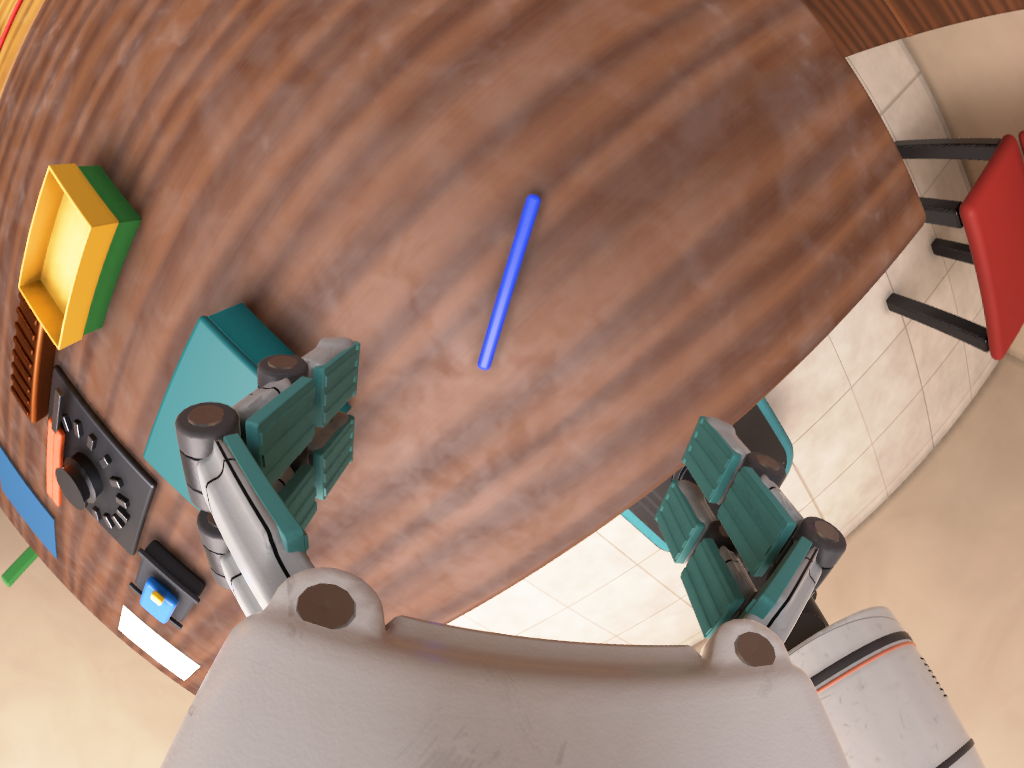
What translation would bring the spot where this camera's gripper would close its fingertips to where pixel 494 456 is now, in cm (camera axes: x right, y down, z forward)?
(-1.8, 4.0, 19.9)

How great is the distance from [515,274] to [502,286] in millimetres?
12

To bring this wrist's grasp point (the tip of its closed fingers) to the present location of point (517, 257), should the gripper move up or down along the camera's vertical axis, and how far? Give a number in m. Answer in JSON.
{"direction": "up", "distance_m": 0.104}

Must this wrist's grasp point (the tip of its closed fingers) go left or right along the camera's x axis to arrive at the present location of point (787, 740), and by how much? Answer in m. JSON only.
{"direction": "right", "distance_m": 0.031}

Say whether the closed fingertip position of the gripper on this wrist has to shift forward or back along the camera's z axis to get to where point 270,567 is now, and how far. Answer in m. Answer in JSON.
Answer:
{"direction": "back", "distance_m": 0.095}

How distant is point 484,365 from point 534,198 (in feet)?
0.40

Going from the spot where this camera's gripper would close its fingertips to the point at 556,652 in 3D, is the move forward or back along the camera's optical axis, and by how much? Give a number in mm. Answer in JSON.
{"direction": "back", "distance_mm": 98}

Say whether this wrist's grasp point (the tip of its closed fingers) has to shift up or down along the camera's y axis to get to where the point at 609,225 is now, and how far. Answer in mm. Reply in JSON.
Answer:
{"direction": "up", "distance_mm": 130}

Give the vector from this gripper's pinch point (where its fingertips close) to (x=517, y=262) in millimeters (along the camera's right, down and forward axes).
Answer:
(0, -101, 130)

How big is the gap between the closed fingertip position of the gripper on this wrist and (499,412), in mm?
184

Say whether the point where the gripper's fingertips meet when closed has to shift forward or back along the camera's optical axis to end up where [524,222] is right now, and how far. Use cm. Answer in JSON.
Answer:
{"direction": "forward", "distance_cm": 12.0}

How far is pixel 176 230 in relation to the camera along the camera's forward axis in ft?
0.89

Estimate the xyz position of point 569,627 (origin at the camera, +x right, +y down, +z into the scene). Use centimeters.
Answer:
(22.9, 96.9, 149.3)

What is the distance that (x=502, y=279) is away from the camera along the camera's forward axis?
0.932 feet

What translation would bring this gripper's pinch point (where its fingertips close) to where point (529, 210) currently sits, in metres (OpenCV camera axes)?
(0.008, -0.134, 0.117)

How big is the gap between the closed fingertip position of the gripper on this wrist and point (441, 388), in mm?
186

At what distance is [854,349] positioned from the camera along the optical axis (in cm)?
104.4

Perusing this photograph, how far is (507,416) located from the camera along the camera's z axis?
1.089 ft

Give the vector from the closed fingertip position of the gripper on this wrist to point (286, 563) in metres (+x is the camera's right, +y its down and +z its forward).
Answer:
(-0.038, 0.008, -0.093)
